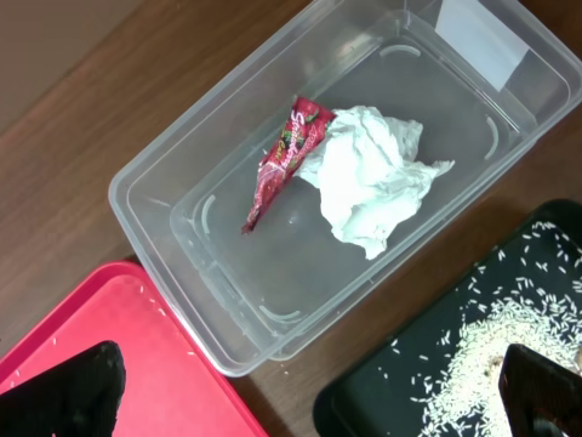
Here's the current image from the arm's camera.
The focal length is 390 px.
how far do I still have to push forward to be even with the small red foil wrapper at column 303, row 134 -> 11.2in from the fingertips.
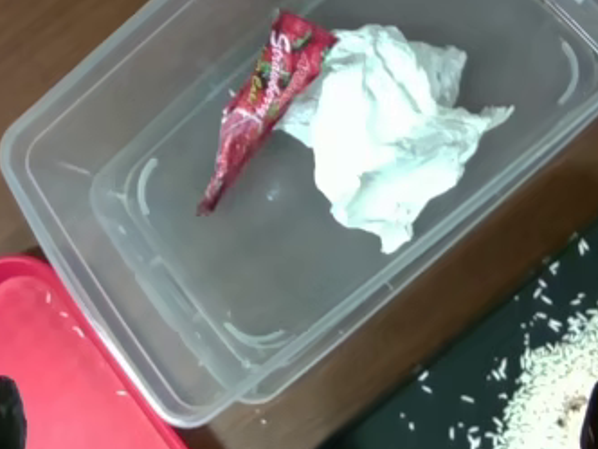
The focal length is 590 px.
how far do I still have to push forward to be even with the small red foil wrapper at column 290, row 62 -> 11.2in from the fingertips.
